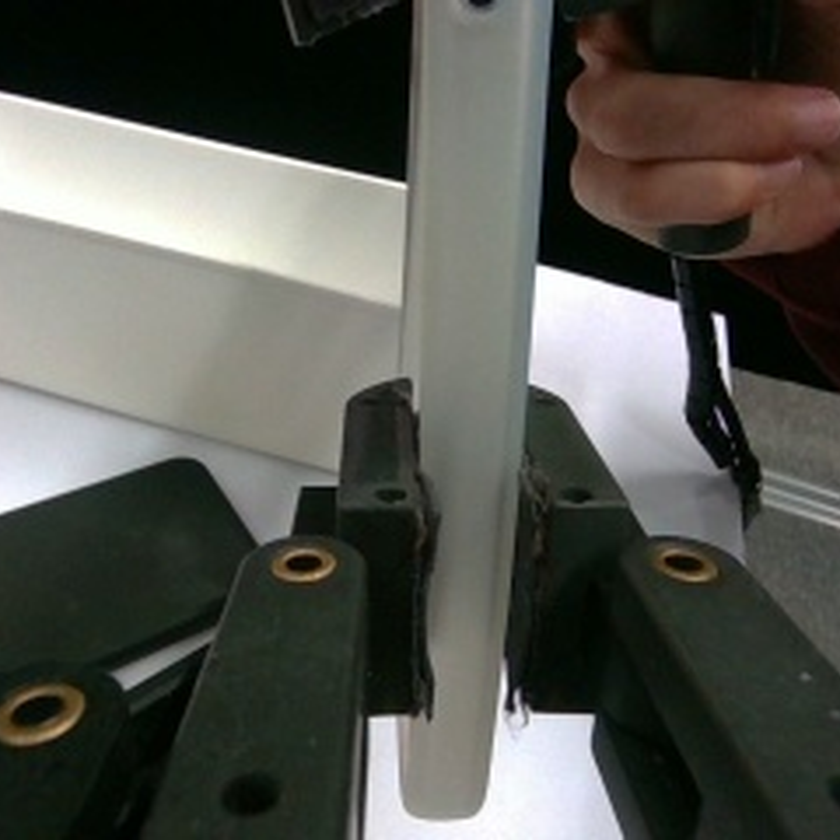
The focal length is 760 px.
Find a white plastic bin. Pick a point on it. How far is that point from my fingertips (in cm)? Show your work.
Where the fingertips would meet: at (442, 471), depth ≈ 11.4 cm
White plastic bin: at (124, 264), depth ≈ 27.9 cm
Forward = object depth - fingertip depth = 27.9 - 11.4 = 16.5 cm
Right of the fingertips ≈ -10.3 cm
Down from the fingertips ≈ -6.5 cm
Straight-line distance = √(forward² + right² + down²) = √(16.5² + (-10.3)² + (-6.5)²) = 20.5 cm
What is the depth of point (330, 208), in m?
0.345
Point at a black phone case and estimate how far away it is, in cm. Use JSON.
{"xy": [82, 579], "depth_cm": 26.1}
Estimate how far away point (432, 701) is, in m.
0.087
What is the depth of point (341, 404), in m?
0.296
